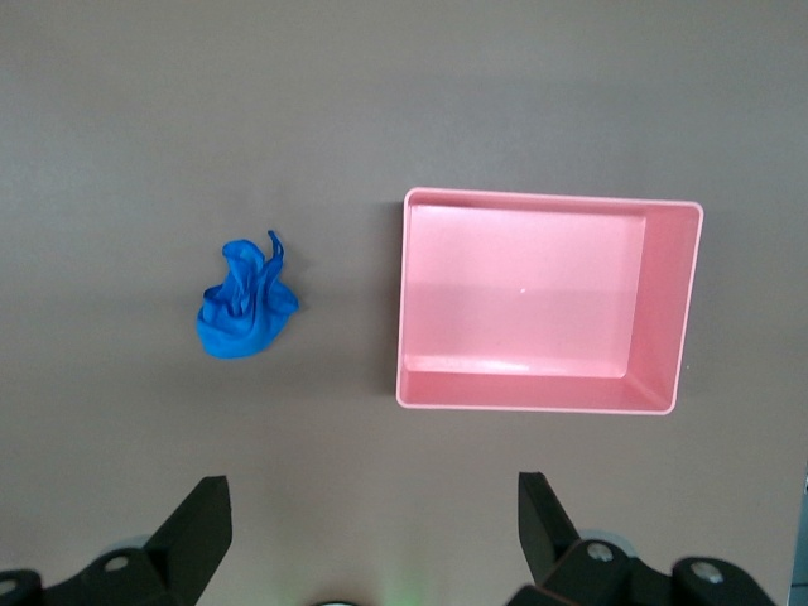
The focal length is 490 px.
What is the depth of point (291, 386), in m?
0.640
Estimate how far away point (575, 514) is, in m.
0.683
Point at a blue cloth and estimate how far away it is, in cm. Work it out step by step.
Position in the image: (245, 309)
Opposite edges: (227, 242), (257, 351)
Size in the image = sqrt((257 - 227)**2 + (351 - 242)**2) = 113 px
True size ~ 13.8 cm
Distance = focal length * true size / size in the image = 490 * 13.8 / 113 = 59.8 cm
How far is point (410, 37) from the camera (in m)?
0.563
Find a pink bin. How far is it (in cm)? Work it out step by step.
Position in the image: (546, 302)
Opposite edges: (401, 297), (686, 309)
Size in the image = sqrt((686 - 401)**2 + (309 - 297)**2) = 285 px
True size ~ 32.9 cm
Distance = focal length * true size / size in the image = 490 * 32.9 / 285 = 56.6 cm
